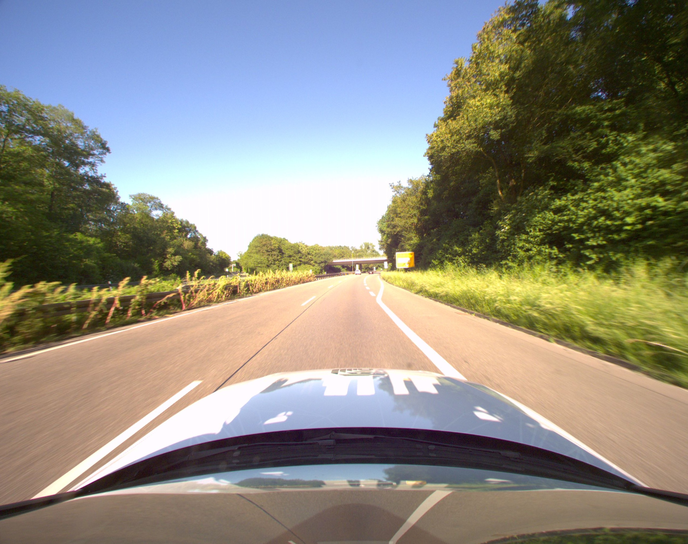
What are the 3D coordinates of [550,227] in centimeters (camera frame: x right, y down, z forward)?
(906, -191, 1159)

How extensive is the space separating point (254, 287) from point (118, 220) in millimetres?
64583

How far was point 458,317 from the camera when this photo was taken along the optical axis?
799 centimetres

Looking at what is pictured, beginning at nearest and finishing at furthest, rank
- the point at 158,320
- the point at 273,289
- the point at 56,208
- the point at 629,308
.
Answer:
the point at 629,308 → the point at 158,320 → the point at 273,289 → the point at 56,208

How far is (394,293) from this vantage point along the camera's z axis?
15.8 m

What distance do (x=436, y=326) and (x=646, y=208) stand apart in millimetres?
6991

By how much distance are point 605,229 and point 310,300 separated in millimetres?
11293

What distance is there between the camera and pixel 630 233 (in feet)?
25.5

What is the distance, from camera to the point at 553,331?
5814 mm

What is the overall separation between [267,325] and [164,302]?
609 cm

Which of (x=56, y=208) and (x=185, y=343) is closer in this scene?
(x=185, y=343)

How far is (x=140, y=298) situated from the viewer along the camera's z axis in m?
8.03

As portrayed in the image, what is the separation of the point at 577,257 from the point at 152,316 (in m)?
15.1

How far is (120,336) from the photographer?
5.48m

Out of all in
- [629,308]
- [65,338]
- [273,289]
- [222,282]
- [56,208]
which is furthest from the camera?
[56,208]

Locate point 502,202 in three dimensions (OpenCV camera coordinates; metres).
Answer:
(9.40, -4.09, 15.76)

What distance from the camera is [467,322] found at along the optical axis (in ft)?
24.1

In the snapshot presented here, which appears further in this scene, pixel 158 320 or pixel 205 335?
pixel 158 320

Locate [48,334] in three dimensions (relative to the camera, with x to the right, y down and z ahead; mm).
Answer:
(-6486, 1360, 5559)

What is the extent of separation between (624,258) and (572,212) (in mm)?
3252

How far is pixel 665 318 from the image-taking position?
4006mm

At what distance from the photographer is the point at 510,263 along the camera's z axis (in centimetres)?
1321

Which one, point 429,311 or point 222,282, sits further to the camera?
point 222,282
